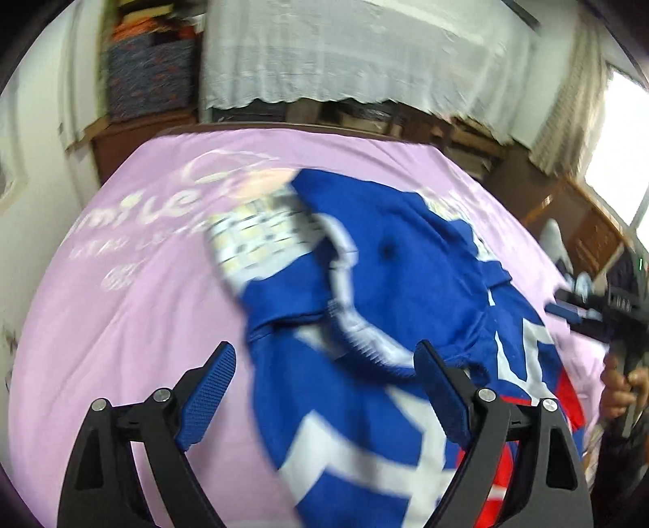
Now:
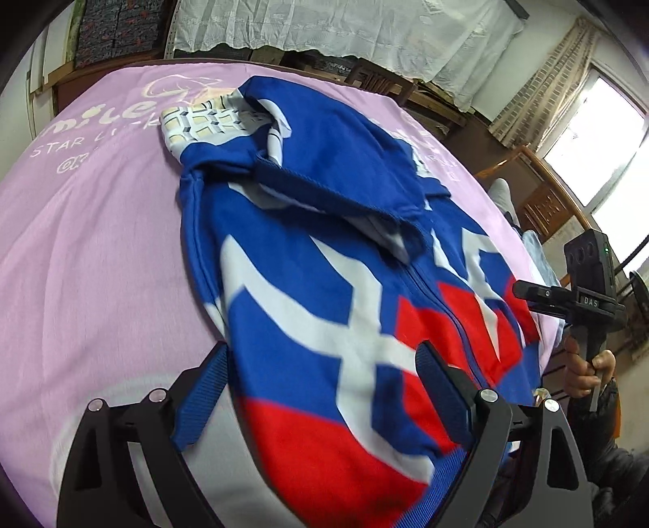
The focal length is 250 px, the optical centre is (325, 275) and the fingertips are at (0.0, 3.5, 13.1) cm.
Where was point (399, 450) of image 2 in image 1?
out of view
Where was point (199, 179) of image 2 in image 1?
[267, 336]
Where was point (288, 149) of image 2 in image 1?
[357, 276]
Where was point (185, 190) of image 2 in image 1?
[253, 347]
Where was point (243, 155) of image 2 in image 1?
[309, 296]
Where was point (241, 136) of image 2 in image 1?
[301, 255]
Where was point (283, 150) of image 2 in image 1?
[353, 281]
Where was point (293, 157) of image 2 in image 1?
[363, 285]
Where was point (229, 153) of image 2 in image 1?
[294, 298]
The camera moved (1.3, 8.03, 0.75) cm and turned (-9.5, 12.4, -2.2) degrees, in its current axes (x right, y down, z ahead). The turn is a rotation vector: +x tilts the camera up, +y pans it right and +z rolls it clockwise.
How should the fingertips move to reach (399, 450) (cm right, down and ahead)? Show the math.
Same point in image 1: out of view, so can't triangulate
Estimated depth ≈ 10.3 cm
Right of the camera ≈ 3.8 cm
Down from the camera ≈ 9.1 cm
Offset = (right, down, depth) - fingertips = (3.8, 9.1, 10.3) - (0.0, 3.5, 13.1) = (3.8, 5.6, -2.8) cm
Would closing now pinch that exact spot? no
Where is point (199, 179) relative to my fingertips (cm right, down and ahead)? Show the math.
Same point in image 1: (267, 336)
Lens distortion: too large to triangulate
Estimated depth ≈ 15.4 cm
Right of the camera ≈ -9.1 cm
Down from the camera ≈ -6.9 cm
Offset = (right, down, depth) - fingertips = (-9.1, -6.9, 15.4) - (0.0, 3.5, 13.1) = (-9.1, -10.4, 2.3) cm
Would closing now pinch that exact spot? no
